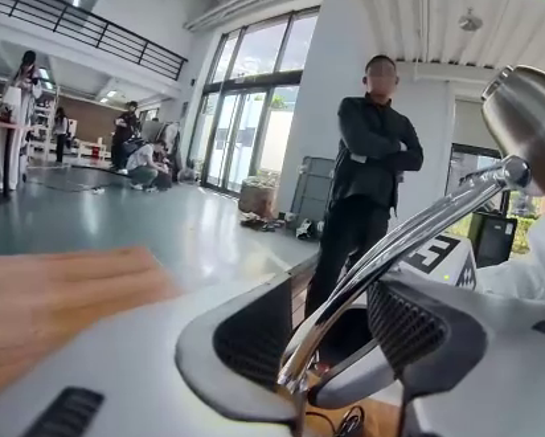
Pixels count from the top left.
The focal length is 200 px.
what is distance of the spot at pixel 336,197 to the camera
1.04 m.

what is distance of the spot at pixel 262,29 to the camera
3.74 m.

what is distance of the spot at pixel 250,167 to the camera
4.09 m.

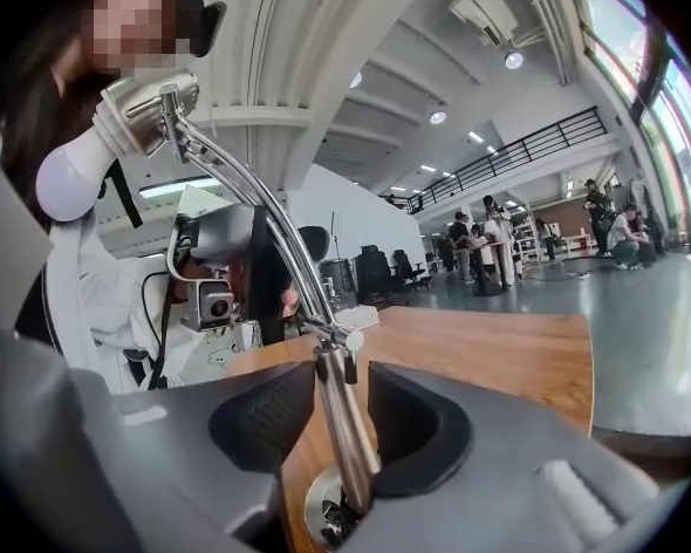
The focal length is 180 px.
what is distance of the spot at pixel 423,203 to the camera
6.73 m.

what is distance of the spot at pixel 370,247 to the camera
3.31 m.

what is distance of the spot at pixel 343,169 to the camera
6.68 m.

